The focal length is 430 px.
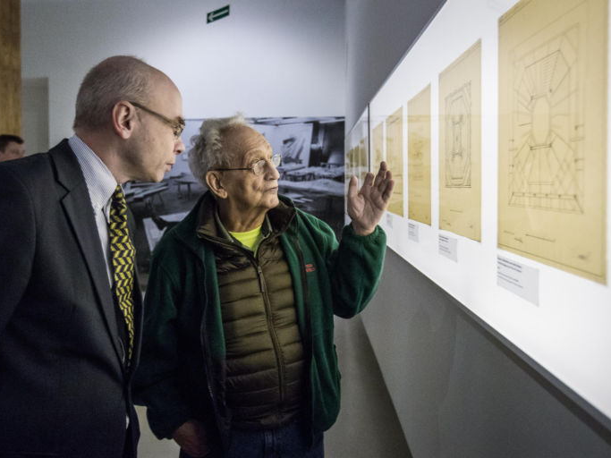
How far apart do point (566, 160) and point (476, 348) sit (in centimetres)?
82

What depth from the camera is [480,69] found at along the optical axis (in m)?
1.27

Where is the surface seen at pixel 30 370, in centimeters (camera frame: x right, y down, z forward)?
(-66, 34, 103)

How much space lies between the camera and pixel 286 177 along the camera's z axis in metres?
6.97

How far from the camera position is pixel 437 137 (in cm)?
174

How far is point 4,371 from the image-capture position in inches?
40.2

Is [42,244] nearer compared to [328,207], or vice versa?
[42,244]

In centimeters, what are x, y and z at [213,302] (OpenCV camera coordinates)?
(-32, 26, 149)

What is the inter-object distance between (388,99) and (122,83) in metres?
1.83

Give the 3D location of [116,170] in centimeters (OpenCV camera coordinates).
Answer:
(-60, -18, 135)

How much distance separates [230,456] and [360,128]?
3351 millimetres

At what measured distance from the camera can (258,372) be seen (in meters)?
1.53

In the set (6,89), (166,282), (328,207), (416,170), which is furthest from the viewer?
(328,207)

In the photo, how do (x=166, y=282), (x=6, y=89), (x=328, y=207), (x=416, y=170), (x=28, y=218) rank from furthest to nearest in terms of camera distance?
(x=328, y=207)
(x=6, y=89)
(x=416, y=170)
(x=166, y=282)
(x=28, y=218)

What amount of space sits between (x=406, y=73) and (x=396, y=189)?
28.1 inches

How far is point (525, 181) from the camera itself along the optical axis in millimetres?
1000

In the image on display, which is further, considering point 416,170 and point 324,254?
point 416,170

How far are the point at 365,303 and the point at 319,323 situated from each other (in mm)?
235

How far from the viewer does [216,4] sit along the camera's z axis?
23.0ft

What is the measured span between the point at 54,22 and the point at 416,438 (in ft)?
26.6

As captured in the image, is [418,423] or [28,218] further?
[418,423]

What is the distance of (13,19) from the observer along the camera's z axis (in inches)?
201

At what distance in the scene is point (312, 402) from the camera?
60.5 inches
